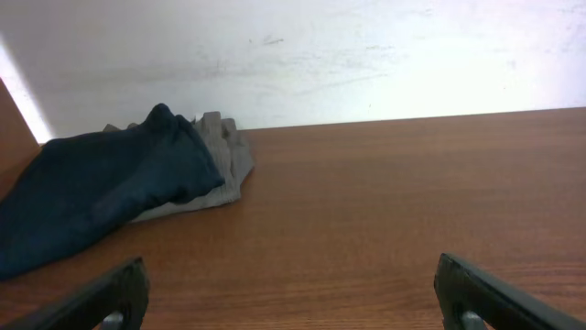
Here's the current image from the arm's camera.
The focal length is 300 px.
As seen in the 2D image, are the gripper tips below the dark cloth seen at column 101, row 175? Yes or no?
Yes.

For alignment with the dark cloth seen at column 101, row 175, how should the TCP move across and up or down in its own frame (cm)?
Left 26.1 cm, down 11.6 cm.

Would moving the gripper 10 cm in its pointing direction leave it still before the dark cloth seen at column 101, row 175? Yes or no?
Yes.

